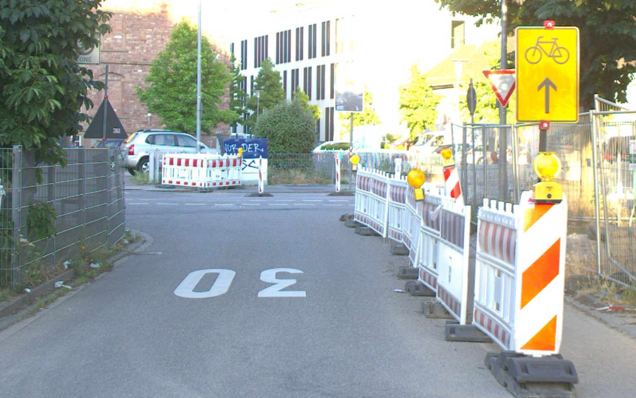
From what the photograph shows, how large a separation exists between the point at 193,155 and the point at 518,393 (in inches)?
1604

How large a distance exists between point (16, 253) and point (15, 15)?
2.42 m

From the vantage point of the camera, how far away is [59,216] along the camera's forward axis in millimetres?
16278

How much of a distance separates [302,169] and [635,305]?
4011 centimetres

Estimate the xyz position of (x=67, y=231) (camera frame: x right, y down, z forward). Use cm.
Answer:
(-266, 34, 1632)

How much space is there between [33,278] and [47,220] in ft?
2.74

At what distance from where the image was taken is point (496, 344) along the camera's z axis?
12512 millimetres

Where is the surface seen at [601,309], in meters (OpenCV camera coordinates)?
(2.87, 1.11, 15.67)

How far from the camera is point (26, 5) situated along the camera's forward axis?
15973mm

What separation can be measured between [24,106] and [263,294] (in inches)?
125

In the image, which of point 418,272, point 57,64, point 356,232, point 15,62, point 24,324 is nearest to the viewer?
point 24,324

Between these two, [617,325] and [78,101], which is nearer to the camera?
[617,325]

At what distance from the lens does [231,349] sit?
11876 mm

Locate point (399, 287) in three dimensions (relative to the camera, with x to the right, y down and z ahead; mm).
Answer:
(911, 981, 17219)

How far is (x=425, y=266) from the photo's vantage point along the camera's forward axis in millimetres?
19122

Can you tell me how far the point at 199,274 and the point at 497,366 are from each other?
857 centimetres

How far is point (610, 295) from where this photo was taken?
15.8 meters

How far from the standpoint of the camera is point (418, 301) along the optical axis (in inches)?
627

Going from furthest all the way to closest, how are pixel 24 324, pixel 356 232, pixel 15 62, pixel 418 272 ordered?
pixel 356 232
pixel 418 272
pixel 15 62
pixel 24 324

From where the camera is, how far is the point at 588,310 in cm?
1556

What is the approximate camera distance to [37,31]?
15894 millimetres

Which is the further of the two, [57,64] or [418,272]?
[418,272]

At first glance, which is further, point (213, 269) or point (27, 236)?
point (213, 269)
